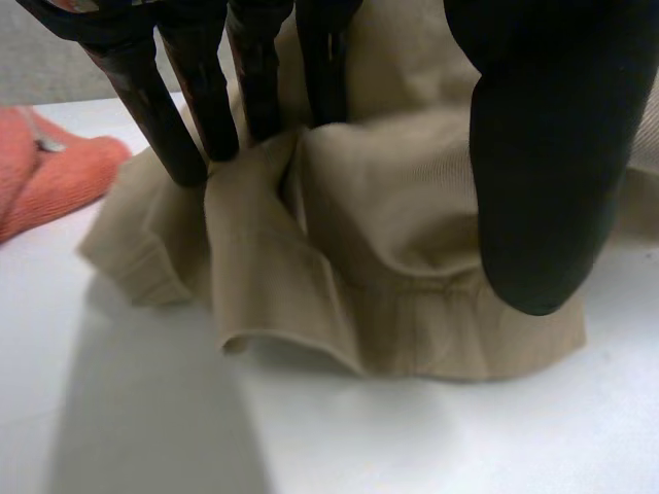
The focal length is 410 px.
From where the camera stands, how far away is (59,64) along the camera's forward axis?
1.698 feet

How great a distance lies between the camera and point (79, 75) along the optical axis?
53.2 cm

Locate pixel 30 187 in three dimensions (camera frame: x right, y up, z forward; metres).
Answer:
(-0.185, 0.039, 0.246)

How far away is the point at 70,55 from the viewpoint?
0.518m

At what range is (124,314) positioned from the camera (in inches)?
7.67

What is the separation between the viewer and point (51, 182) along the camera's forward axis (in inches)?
10.05

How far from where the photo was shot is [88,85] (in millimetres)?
541

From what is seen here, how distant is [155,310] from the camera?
197 millimetres

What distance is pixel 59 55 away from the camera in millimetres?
513

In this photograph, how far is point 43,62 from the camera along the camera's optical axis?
51.1cm
